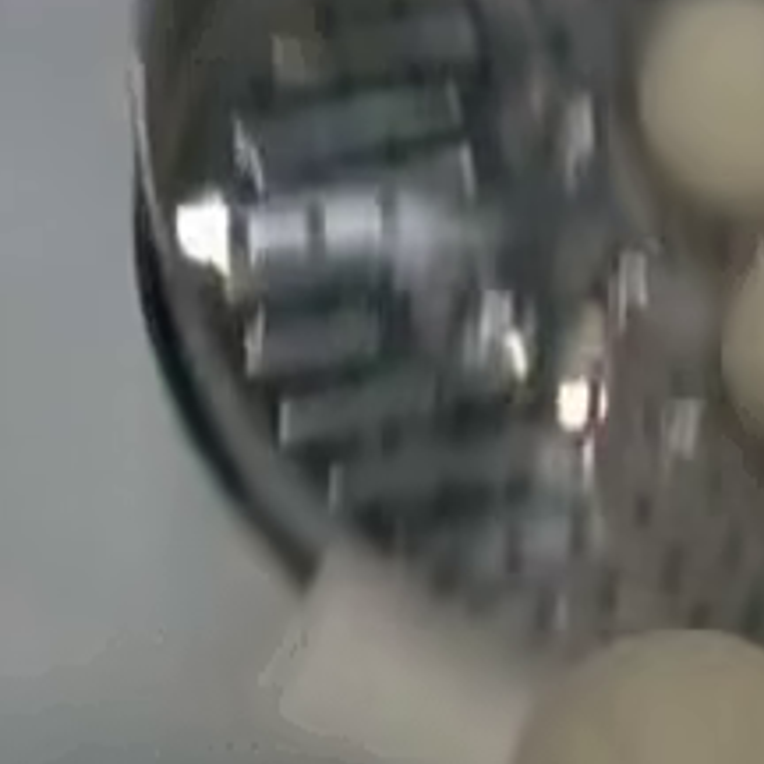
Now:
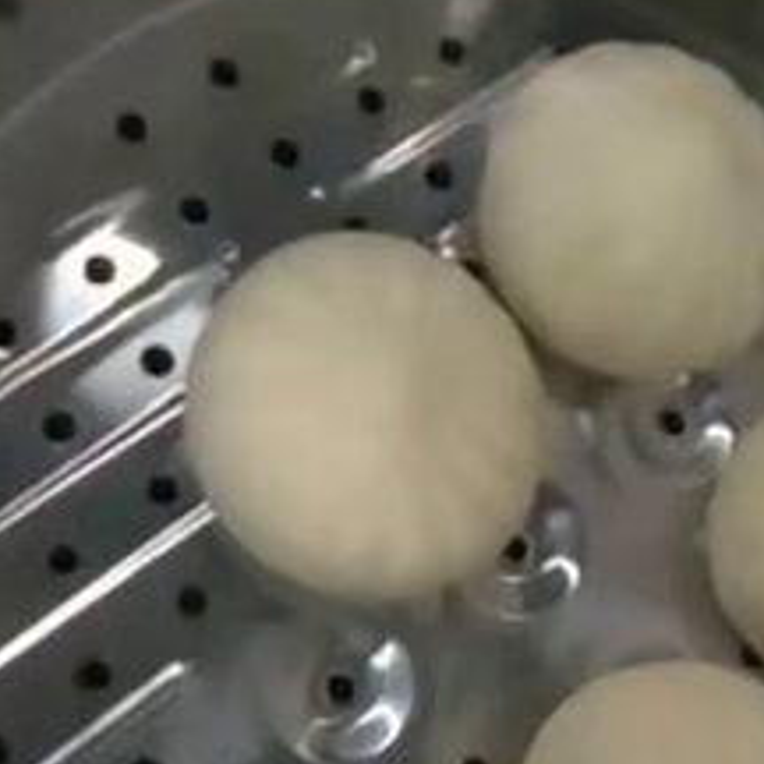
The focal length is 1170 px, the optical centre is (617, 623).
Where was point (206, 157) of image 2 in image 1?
out of view
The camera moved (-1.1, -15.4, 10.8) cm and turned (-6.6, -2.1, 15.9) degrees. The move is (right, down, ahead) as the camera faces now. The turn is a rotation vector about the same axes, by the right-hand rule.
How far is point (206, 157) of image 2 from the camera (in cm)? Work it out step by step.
Match in image 1: out of view, so can't triangulate
Estimated depth: about 26.0 cm
